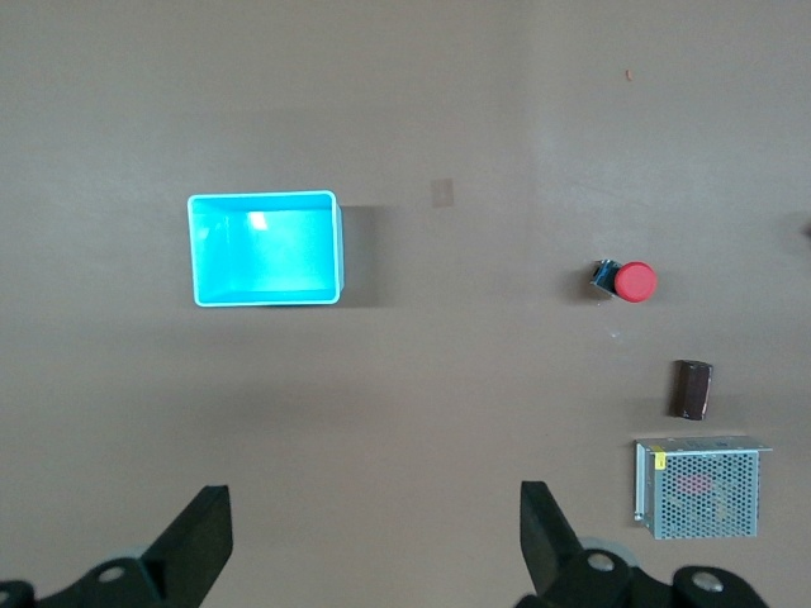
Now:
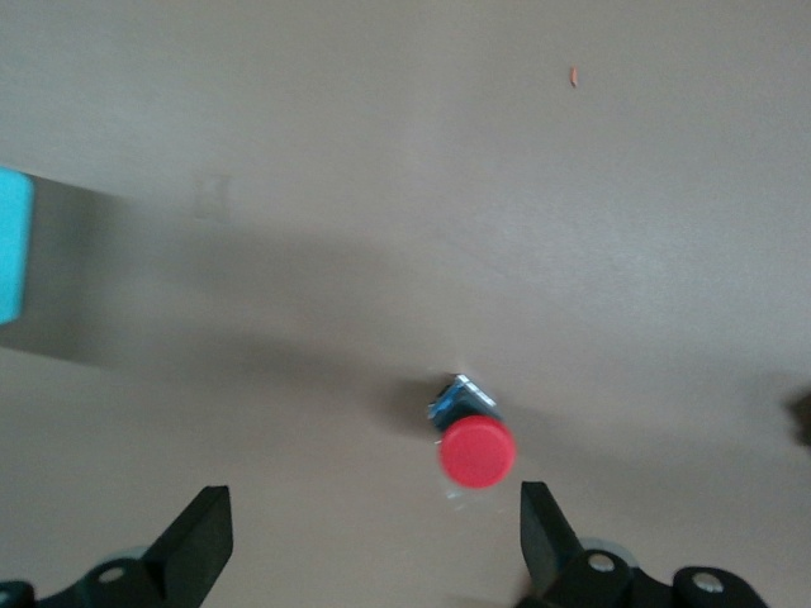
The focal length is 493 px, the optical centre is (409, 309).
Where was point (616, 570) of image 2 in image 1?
on the gripper
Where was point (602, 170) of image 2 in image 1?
[657, 123]
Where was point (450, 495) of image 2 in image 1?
[613, 335]
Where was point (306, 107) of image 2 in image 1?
[483, 130]
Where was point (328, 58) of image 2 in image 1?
[491, 101]
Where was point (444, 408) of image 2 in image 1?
[603, 274]
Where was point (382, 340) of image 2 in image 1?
[553, 251]
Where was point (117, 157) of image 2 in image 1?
[384, 184]
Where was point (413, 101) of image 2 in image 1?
[542, 112]
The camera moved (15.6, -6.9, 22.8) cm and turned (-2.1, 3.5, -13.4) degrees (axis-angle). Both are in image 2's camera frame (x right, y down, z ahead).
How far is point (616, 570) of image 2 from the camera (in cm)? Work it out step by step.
Same point in image 1: it moves with the camera, so can't triangulate
Depth ~ 10.1 cm
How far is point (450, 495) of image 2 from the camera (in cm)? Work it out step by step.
Same point in image 1: (613, 335)
Lens distortion: small
With the camera's turn undone = (613, 335) rotated by (2.1, -3.5, 13.4) degrees = (569, 359)
Parallax in y = 359 - 495 = -136 px
Pixels from centre = 359 - 309 = 50 px
Depth = (focal length * move down - pixels from centre * move ahead) / parallax = (493 * (-6.9) - 50 * 22.8) / (-136) = (-3401.7 - 1140) / (-136) = -4541.7 / (-136) = 33.4 cm
